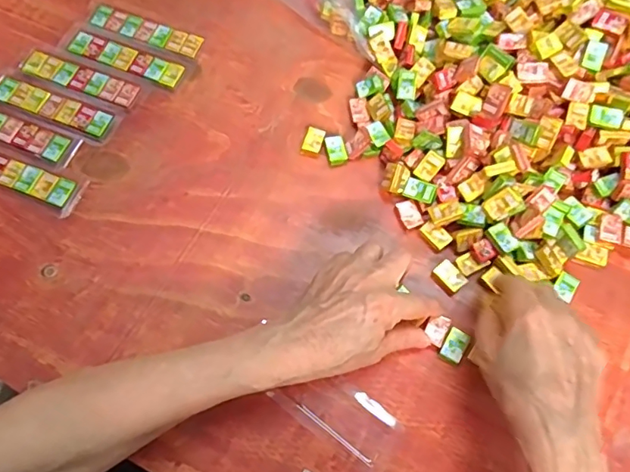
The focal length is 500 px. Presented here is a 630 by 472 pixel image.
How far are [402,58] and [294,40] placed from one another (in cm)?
11.2

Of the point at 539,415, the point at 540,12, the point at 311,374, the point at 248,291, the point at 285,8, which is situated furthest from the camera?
the point at 285,8

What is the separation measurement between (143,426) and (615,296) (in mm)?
380

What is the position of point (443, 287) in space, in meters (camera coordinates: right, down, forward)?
(0.106, 0.043, 0.417)

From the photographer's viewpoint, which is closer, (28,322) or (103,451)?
(103,451)

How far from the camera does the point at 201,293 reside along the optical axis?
40.9 centimetres

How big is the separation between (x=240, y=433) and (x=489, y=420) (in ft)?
0.62

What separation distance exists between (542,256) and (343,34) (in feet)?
0.94

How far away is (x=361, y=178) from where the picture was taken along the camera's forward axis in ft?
1.49

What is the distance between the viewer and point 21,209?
1.425 ft

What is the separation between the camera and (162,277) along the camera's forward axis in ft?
1.35

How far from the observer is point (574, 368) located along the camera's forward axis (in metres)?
0.30

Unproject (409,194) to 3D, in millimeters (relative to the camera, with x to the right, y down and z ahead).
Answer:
(81, -35, 433)

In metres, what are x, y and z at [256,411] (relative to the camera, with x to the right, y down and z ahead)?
(-0.045, 0.135, 0.377)

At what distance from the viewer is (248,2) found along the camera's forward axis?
53.1 centimetres

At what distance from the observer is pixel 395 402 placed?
380 mm

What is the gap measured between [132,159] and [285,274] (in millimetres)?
183

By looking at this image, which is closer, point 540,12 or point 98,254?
point 98,254

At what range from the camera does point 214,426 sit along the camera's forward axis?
0.38m

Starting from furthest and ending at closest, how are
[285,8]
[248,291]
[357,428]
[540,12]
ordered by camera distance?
1. [285,8]
2. [540,12]
3. [248,291]
4. [357,428]

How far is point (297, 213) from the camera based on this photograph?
44.1 cm

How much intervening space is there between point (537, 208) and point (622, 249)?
3.58 inches

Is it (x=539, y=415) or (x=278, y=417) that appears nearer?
(x=539, y=415)
